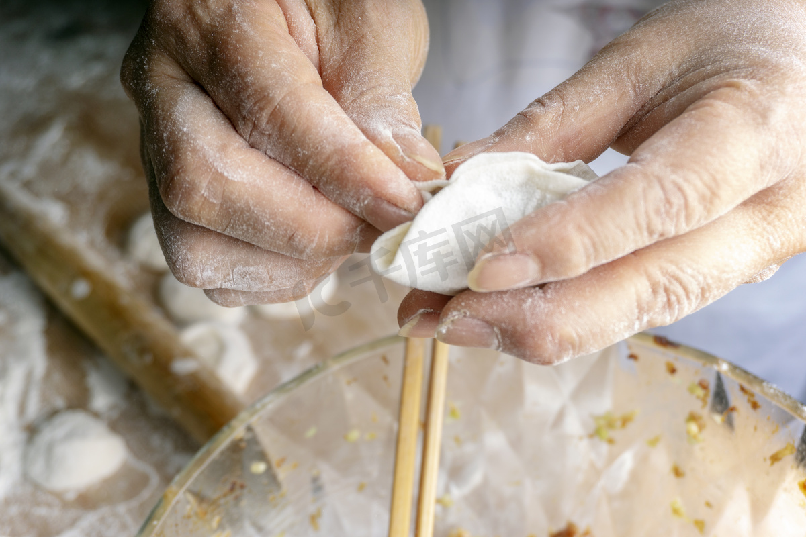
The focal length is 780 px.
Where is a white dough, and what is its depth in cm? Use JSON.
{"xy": [471, 217], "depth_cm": 19.2}
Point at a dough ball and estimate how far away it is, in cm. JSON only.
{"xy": [73, 452], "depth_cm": 32.1}
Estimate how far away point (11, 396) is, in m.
0.352
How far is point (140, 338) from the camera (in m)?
0.346
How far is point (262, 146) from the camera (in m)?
0.201
